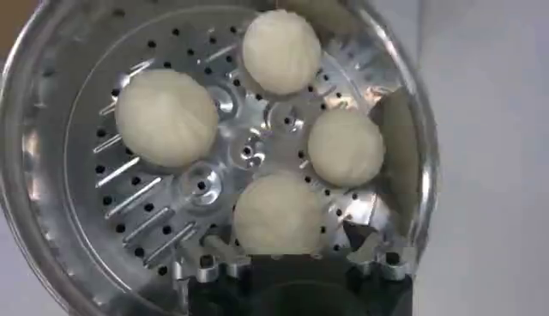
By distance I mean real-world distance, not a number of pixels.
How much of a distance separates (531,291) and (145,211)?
397 millimetres

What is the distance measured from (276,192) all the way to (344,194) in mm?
90

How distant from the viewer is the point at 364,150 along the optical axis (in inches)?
9.31

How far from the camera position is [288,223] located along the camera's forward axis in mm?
204

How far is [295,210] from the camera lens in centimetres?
20.7

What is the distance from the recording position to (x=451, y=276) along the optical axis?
1.268 ft

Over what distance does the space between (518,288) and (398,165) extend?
0.218m

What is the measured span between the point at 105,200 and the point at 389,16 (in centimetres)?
57.9

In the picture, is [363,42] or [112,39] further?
[363,42]

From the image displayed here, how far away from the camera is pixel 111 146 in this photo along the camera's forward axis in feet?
0.710

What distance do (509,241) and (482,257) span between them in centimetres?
3.9

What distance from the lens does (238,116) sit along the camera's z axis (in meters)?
0.254

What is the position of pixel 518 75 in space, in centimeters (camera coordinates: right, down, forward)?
(31.7, -11.3, 36.2)

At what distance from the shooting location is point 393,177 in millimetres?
256

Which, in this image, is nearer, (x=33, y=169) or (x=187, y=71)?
(x=33, y=169)

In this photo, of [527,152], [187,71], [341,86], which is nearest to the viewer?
[187,71]

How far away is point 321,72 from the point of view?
28.5cm

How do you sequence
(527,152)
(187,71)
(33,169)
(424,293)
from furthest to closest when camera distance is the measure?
(424,293), (527,152), (187,71), (33,169)

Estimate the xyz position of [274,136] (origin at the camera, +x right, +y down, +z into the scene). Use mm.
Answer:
(-2, -24, 262)

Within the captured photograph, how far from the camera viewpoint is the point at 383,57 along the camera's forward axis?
0.814ft

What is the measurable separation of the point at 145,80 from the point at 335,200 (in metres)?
0.191

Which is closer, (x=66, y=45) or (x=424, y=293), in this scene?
(x=66, y=45)

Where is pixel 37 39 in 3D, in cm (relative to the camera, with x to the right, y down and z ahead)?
(-13.5, -6.9, 15.6)
